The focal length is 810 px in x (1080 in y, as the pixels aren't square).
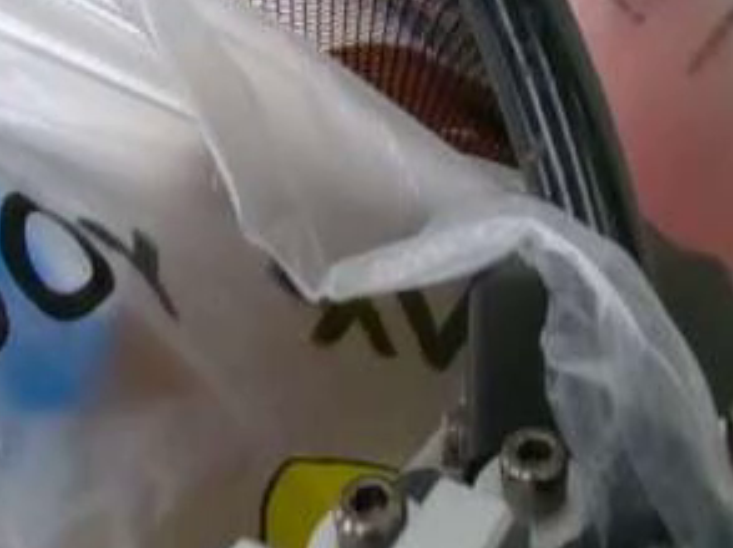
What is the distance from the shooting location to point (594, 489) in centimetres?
9.3

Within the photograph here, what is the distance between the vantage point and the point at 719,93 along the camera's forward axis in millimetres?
229

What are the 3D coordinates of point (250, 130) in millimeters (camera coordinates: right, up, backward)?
(-18, 17, -136)

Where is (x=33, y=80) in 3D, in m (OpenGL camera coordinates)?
(-0.063, 0.028, -0.166)

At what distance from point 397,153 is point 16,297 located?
10.4 centimetres

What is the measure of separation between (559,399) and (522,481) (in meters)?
0.013

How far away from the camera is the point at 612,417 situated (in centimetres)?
9.5

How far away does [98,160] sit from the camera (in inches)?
6.76

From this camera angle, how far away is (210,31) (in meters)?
0.138

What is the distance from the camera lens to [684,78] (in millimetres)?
236

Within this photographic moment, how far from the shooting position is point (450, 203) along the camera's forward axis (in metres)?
0.127

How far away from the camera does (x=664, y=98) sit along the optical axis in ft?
0.806

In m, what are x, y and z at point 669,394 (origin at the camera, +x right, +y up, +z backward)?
(0.036, -0.011, -0.092)

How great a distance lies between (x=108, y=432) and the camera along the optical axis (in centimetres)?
20.5

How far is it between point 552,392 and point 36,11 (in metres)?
0.113

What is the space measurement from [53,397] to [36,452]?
0.012m
